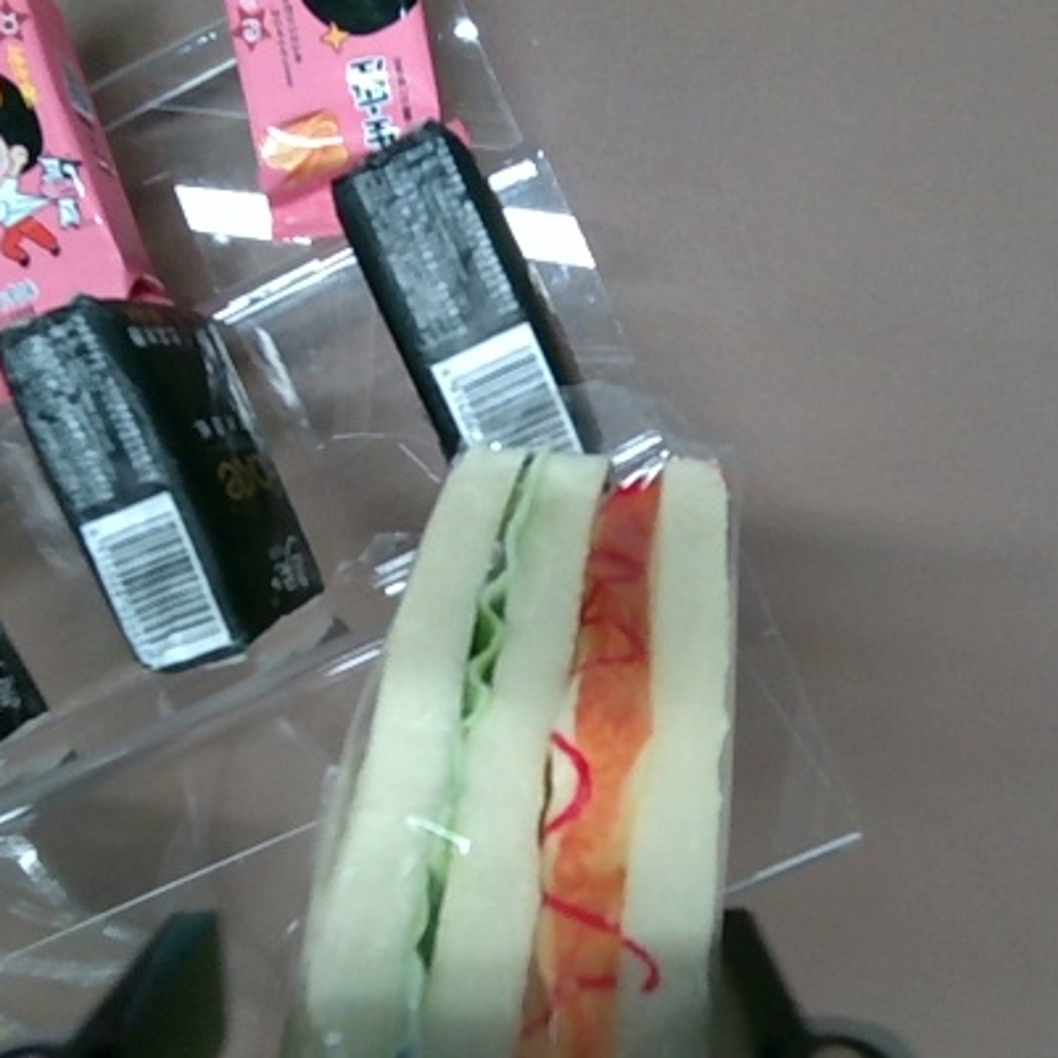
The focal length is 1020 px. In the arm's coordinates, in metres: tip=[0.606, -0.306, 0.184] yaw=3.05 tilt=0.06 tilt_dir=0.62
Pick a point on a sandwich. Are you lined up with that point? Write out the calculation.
Sandwich: pixel (536, 827)
Going straight down, the gripper lands at: (470, 936)
Offset right in the picture: about 0.011 m
Offset up in the picture: about 0.022 m
Picture right, in the arm's axes = (cos(yaw), sin(yaw)) = (cos(3.05), sin(3.05)) = (-0.996, 0.091)
Picture up, in the arm's axes = (-sin(yaw), cos(yaw)) = (-0.091, -0.996)
Move = offset right * picture right + offset up * picture up = 0.011 * (-0.996, 0.091) + 0.022 * (-0.091, -0.996) = (-0.013, -0.021) m
Target = tip + move = (0.606, -0.306) + (-0.013, -0.021) = (0.593, -0.327) m
Length of the move = sqrt((-0.013)^2 + (-0.021)^2) = 0.025 m
Lined up (within 0.02 m)? 0.025 >= 0.02, so no
